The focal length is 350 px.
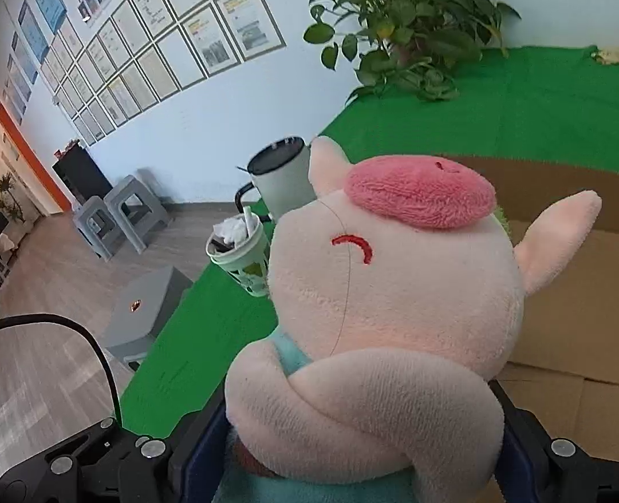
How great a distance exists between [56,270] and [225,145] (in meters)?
2.961

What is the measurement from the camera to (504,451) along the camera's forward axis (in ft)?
0.243

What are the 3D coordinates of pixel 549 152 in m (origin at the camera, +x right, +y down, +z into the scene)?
(0.346, -0.157, 0.417)

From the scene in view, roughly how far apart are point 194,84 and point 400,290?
1950 millimetres

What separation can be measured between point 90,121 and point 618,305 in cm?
351.3

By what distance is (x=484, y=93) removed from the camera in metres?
0.627

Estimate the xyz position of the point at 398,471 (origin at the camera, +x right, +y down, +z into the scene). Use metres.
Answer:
(0.022, 0.057, 0.076)

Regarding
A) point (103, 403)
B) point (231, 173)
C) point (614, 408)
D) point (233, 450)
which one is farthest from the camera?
point (231, 173)

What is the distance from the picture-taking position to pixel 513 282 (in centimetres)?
8.6

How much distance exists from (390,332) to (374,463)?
32 mm

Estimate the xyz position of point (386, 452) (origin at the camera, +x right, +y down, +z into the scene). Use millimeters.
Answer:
(17, 46, 70)

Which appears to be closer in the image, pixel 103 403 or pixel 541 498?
pixel 541 498

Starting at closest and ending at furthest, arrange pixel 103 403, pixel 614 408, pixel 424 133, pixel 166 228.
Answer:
1. pixel 614 408
2. pixel 424 133
3. pixel 103 403
4. pixel 166 228

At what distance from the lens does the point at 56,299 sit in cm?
278.9

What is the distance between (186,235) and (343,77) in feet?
5.102

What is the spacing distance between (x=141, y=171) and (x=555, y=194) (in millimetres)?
3028

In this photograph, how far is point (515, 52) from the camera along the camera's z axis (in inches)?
30.22

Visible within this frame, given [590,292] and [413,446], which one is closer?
[413,446]

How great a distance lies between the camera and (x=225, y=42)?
4.562 feet

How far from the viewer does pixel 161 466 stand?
7.0cm

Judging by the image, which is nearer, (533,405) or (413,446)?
(413,446)

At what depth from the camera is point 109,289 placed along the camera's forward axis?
2.356 m

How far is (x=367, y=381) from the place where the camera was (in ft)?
0.233
